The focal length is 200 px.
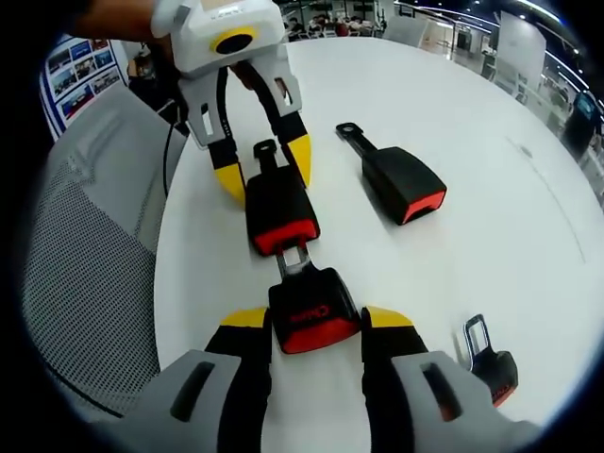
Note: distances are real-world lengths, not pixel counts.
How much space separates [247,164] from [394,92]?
0.315 meters

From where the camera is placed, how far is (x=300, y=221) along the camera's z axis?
0.138 metres

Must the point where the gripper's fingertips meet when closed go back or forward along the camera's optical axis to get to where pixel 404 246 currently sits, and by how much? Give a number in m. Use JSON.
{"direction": "forward", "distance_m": 0.022}

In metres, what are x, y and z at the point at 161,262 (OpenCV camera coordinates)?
(-0.154, 0.042, 0.166)

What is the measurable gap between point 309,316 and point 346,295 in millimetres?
26

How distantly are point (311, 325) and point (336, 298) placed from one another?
2.1 centimetres

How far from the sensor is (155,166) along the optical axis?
0.790 ft

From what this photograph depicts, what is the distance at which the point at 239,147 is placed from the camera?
0.251 metres

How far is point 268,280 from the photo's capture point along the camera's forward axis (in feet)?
0.482

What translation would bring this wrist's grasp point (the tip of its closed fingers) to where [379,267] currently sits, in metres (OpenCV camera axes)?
(0.050, -0.028, 0.016)

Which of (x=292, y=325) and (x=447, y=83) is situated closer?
(x=292, y=325)

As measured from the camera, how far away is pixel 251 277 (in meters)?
0.150

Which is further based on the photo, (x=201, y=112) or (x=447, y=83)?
(x=447, y=83)

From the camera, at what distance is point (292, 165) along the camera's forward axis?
0.173m

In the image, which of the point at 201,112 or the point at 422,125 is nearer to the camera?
the point at 201,112

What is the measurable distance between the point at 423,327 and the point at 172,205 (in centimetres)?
29.0

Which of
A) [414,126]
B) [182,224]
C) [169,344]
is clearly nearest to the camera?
[169,344]

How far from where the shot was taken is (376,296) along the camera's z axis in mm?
130

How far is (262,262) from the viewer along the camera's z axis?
156 millimetres

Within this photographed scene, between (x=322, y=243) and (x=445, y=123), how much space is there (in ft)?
0.973

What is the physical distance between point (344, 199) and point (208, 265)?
0.138 m

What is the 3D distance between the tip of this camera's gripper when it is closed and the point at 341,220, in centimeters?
8.1

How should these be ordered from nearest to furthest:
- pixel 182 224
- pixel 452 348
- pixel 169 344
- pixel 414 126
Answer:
1. pixel 452 348
2. pixel 169 344
3. pixel 182 224
4. pixel 414 126

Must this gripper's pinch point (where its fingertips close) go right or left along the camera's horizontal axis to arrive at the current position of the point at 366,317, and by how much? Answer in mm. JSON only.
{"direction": "right", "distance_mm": 28}

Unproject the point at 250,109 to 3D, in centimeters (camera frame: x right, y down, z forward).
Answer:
(-10.9, -21.3, 32.1)

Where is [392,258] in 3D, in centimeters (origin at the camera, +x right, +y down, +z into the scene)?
(6.5, 2.7, 14.4)

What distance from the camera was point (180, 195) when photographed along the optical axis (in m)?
0.217
